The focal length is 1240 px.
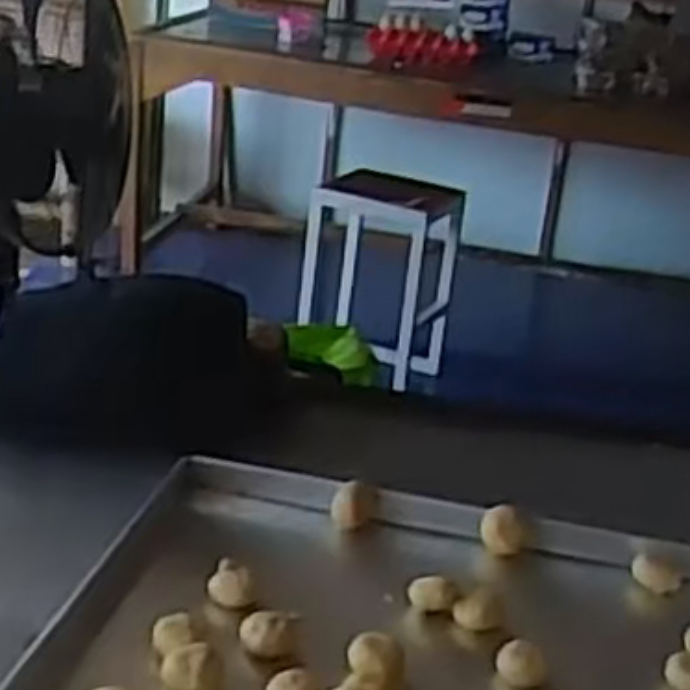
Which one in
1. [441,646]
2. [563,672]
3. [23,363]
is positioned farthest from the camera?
[23,363]

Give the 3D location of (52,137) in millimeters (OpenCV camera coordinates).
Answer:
(-390, -277, 1666)

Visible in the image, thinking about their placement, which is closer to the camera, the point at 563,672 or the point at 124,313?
the point at 563,672

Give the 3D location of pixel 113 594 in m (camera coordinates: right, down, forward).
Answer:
(-0.183, 0.198, 1.003)

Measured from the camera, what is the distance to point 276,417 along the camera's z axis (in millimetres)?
1253

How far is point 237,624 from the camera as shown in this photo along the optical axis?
0.93m

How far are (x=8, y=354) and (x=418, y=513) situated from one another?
1.385 feet

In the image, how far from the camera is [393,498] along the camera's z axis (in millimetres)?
1109

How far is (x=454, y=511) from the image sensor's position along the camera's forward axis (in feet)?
3.58

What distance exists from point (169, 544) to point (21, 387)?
0.23 metres

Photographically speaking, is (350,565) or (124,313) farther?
(124,313)

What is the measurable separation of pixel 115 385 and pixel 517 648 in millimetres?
487

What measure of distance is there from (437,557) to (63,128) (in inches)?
34.76

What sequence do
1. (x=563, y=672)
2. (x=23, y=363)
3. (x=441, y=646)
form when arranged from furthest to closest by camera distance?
(x=23, y=363) > (x=563, y=672) > (x=441, y=646)

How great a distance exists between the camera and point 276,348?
1.29 metres

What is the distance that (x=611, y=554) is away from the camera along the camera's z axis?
1.07m

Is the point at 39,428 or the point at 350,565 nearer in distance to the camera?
the point at 350,565

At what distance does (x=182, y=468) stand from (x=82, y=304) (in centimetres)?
19.7

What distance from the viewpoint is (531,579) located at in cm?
109.6

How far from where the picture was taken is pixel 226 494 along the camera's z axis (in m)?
1.14

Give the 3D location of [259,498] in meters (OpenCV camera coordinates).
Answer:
(-0.077, 0.139, 1.135)

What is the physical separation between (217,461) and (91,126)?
78.4 cm

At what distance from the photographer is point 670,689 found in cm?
92.9
